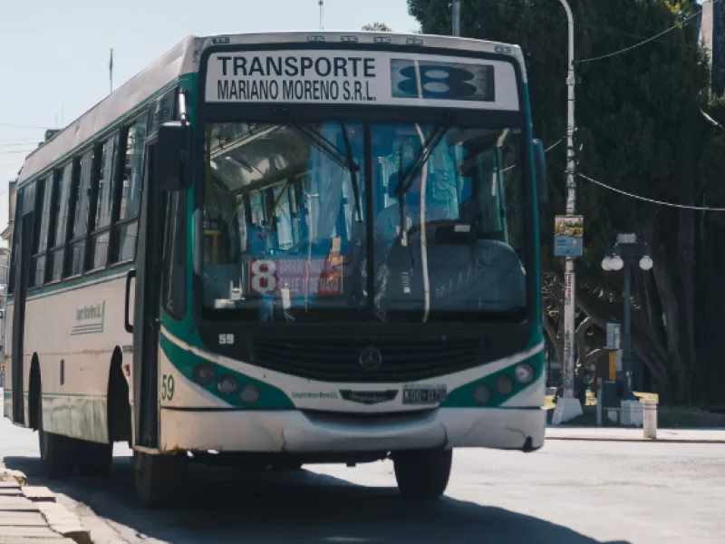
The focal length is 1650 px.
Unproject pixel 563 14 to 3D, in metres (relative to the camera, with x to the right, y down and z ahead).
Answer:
(4.75, -6.08, 39.03)

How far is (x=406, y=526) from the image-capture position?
11.9 meters

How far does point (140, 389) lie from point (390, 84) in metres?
2.91

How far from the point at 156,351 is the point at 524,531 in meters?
2.94

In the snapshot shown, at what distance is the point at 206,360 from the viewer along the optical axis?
11352 millimetres

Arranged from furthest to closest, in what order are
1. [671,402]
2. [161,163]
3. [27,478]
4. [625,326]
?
[671,402], [625,326], [27,478], [161,163]

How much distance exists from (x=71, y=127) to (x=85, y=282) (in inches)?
97.1

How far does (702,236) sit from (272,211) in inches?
1169

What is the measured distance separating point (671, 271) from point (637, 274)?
121 centimetres

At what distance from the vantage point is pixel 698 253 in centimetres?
4081

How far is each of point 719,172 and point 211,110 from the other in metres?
28.5

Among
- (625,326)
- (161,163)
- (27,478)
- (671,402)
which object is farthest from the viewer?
(671,402)

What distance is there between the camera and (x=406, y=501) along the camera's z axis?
14.0 meters

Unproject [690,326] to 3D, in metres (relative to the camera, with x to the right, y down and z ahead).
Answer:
(8.07, 1.35, 40.62)

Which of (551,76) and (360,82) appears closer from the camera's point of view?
(360,82)

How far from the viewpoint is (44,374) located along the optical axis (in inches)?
649

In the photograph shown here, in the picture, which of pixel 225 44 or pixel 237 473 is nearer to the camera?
pixel 225 44

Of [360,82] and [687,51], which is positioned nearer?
[360,82]

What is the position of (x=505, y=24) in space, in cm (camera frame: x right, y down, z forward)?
(343, -593, 3959)

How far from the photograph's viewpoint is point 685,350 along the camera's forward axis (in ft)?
133

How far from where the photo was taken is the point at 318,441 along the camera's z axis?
1123 centimetres

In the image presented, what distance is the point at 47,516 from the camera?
402 inches

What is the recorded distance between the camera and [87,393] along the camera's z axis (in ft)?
47.1
